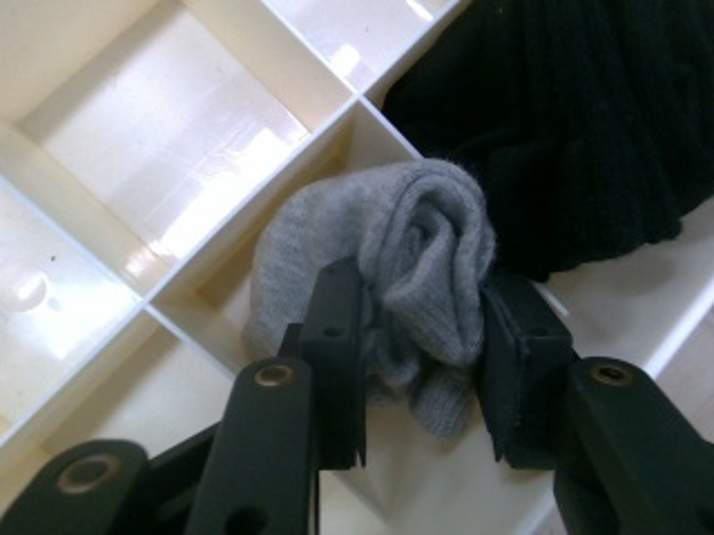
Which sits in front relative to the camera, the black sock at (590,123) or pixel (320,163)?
black sock at (590,123)
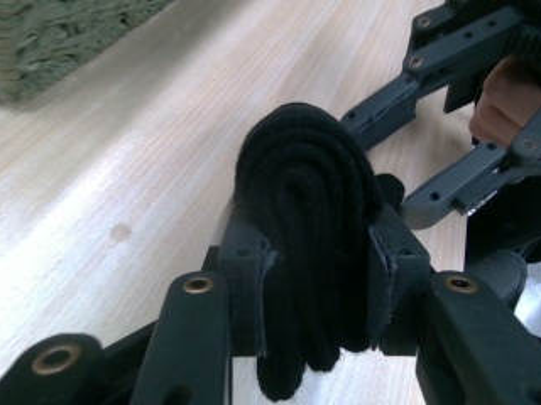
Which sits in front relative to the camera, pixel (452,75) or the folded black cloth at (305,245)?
folded black cloth at (305,245)
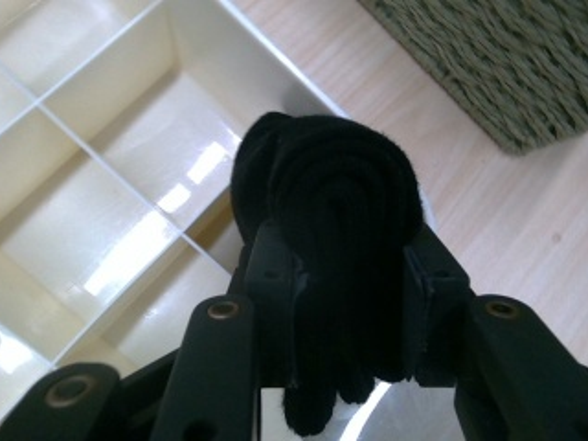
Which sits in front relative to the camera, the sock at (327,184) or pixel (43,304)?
sock at (327,184)
